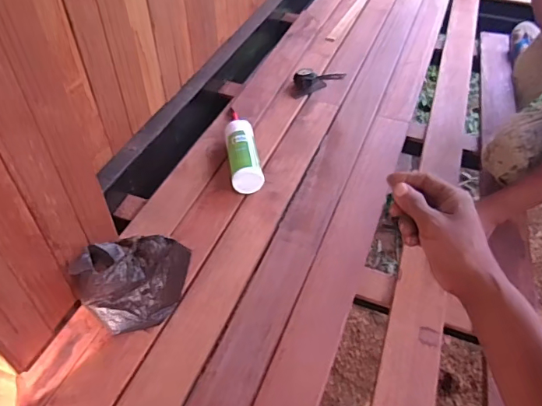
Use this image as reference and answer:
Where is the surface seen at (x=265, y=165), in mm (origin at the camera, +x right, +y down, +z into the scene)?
(-11, -84, 1030)

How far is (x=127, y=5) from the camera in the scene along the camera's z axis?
801 mm

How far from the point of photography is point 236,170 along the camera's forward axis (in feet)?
3.19

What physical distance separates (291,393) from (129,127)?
571 mm

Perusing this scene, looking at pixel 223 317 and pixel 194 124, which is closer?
pixel 223 317

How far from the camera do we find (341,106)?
3.951 feet

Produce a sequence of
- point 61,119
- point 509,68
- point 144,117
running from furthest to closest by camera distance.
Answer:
1. point 509,68
2. point 144,117
3. point 61,119

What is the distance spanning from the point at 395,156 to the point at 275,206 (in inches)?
12.75

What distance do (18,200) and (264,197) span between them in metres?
0.48

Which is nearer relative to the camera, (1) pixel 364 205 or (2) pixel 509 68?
(1) pixel 364 205

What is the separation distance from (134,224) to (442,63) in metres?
1.01

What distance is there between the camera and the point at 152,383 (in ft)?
2.28

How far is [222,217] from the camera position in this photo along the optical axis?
3.046ft

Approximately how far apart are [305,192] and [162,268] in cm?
36.4

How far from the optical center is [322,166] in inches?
40.54

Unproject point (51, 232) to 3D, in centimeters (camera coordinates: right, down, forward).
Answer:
(-32.2, 4.3, 67.7)

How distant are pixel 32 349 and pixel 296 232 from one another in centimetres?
48.2

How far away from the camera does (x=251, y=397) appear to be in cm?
67.7

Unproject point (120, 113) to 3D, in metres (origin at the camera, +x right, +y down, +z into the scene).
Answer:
(-0.281, -0.166, 0.859)

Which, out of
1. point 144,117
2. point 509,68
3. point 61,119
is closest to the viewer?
point 61,119

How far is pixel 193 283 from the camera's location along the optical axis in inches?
32.09

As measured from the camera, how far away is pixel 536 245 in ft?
6.09

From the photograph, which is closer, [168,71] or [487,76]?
[168,71]
